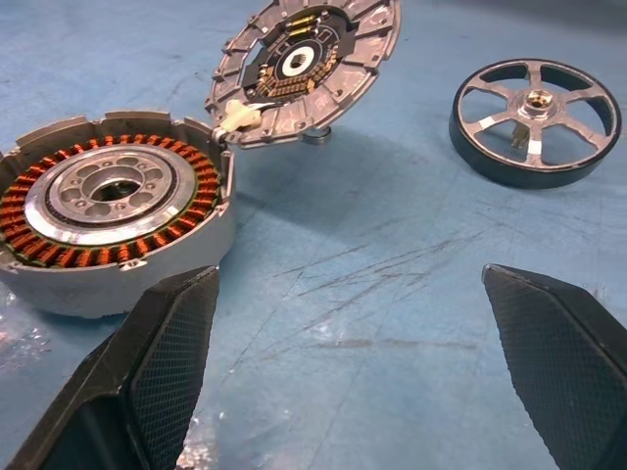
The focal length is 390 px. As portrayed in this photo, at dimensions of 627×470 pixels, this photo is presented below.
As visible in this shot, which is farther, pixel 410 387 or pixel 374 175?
pixel 374 175

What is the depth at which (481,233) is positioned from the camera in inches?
7.58

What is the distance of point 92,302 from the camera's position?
13.5 cm

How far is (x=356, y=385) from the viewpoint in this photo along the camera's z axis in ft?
0.458

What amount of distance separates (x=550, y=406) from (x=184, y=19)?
0.408 m

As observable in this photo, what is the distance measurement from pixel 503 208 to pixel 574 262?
43 mm

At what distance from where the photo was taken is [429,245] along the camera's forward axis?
186 millimetres

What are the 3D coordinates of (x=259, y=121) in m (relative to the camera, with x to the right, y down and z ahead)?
(-0.022, -0.050, 0.169)

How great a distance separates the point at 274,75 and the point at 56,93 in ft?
0.586

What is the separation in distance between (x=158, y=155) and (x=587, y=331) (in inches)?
6.72

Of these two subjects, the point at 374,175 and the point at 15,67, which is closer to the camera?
the point at 374,175

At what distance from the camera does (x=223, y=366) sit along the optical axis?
0.142 m

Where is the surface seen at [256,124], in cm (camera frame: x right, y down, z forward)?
(-2.4, -4.9, 16.9)

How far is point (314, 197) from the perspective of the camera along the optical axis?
0.206 metres

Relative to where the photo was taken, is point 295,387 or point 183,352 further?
point 295,387

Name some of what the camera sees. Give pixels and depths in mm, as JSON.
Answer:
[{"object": "spoked rotor", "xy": [533, 119], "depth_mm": 217}, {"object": "motor housing", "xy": [113, 211], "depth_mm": 151}, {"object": "lid", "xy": [301, 63], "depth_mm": 178}]

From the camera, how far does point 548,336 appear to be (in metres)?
0.075

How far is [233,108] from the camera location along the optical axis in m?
0.182
